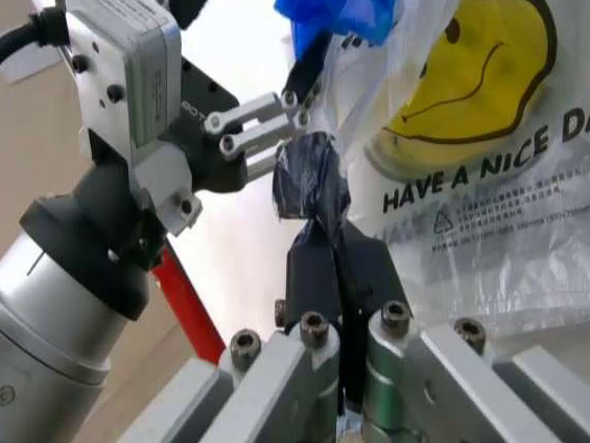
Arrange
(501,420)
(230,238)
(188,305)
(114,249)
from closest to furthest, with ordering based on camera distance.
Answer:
(501,420), (114,249), (230,238), (188,305)

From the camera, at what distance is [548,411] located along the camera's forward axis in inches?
2.59

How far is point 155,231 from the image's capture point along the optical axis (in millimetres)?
184

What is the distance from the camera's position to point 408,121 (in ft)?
0.98

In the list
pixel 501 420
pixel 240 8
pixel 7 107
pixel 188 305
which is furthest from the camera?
pixel 7 107

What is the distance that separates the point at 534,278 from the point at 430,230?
8.6cm

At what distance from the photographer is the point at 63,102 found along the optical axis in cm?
188.1

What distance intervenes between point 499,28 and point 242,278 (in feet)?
1.88

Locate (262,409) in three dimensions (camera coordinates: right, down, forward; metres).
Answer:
(-0.006, 0.027, 0.065)

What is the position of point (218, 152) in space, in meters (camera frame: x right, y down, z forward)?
(-0.044, -0.030, 0.197)

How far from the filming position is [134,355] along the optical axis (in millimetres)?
1978

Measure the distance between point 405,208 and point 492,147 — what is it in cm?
8.1

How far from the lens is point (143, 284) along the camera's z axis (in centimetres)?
18.6

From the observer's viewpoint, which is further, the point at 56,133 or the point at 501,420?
the point at 56,133

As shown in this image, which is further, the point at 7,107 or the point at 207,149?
the point at 7,107

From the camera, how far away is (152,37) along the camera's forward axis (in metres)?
0.14

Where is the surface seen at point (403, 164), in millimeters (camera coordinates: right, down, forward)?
(99, -39, 311)

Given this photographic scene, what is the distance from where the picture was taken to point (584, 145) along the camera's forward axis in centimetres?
24.3

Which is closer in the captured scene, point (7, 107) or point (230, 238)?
point (230, 238)

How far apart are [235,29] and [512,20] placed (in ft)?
1.10

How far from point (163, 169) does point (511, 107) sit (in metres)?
0.25

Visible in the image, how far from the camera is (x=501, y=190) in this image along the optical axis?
27.8 centimetres
